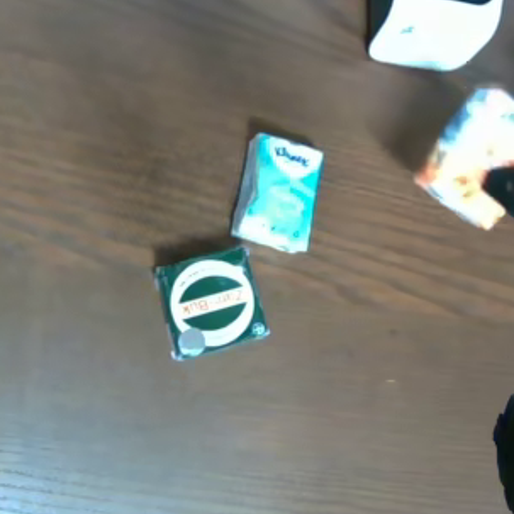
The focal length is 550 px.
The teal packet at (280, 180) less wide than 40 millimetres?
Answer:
no
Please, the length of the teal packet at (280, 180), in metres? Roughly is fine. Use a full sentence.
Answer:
The maximum extent of the teal packet at (280, 180) is roughly 0.08 metres.
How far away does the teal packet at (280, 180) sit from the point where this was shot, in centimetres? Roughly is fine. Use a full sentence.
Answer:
Along the camera's viewing axis, the teal packet at (280, 180) is 38 centimetres out.
